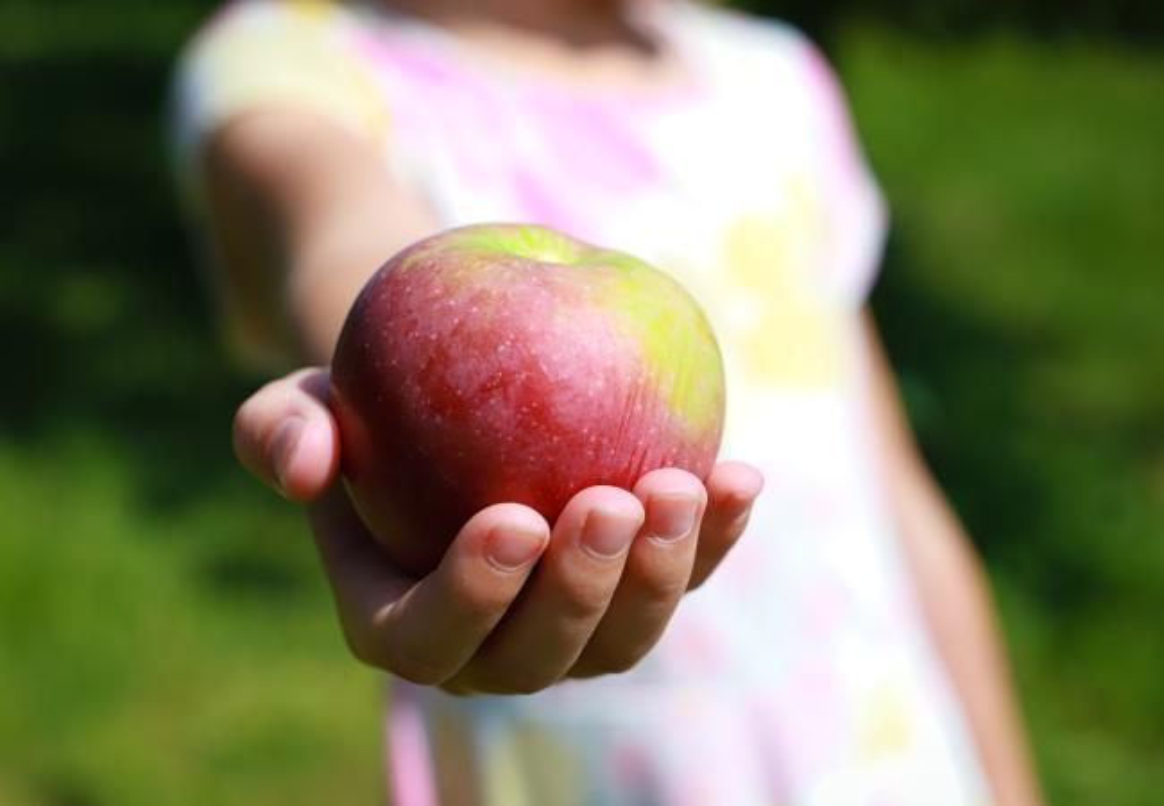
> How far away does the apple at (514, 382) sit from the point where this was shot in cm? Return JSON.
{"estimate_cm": 47.1}
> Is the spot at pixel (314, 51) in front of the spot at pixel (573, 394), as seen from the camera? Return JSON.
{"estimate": false}
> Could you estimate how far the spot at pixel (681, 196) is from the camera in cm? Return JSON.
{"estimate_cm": 67.0}
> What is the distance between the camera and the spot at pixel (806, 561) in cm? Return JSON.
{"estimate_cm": 64.4}
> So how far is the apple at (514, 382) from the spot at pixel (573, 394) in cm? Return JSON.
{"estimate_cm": 1.2}
